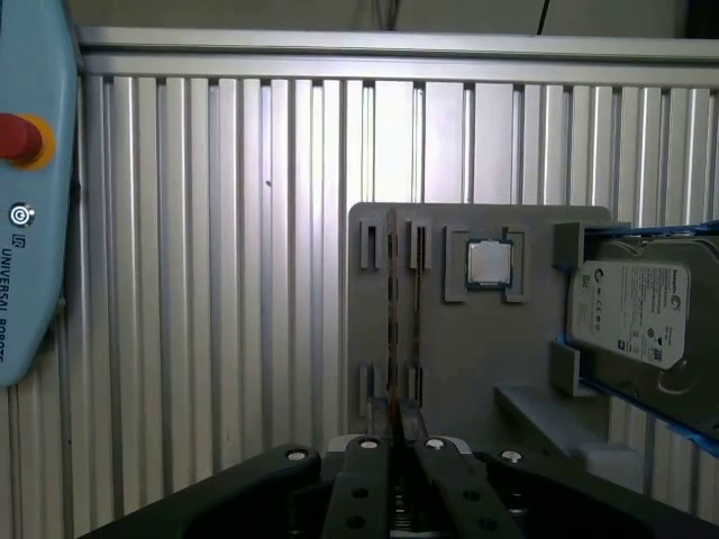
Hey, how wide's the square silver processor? 0.033 metres
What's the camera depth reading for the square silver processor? 0.332 metres
